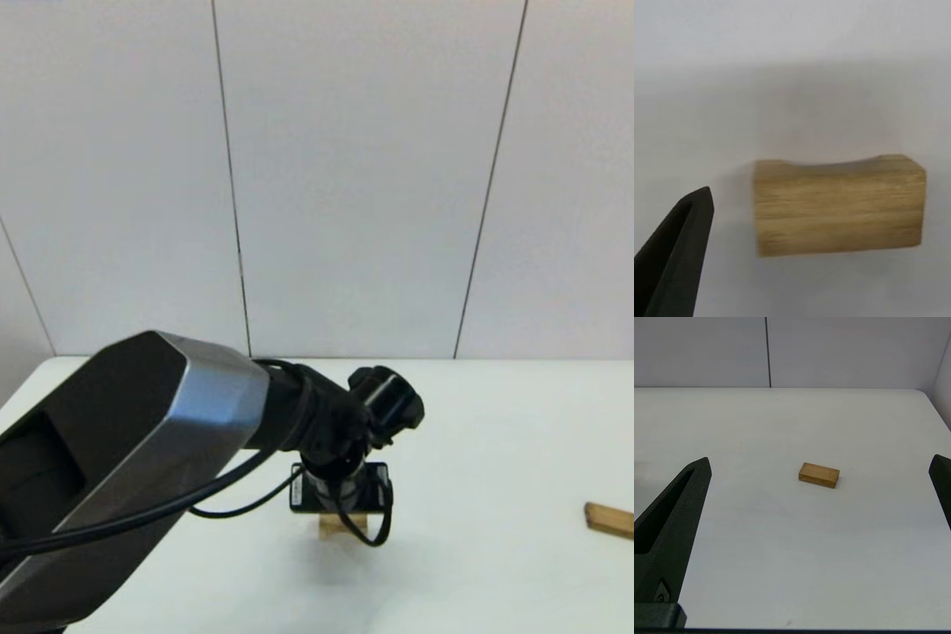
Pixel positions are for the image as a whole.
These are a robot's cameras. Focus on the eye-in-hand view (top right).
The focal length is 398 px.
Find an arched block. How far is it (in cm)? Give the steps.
Position in the image: (839, 206)
Opposite edges: (754, 209), (925, 201)
Span in pixels = sqrt((925 - 754)^2 + (209 - 201)^2) = 171 px
True span ≈ 5.6 cm
Depth = focal length * true span / span in pixels = 398 * 5.6 / 171 = 13.0 cm
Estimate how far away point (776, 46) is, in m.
0.139
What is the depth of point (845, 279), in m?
0.172
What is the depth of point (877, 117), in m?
0.151
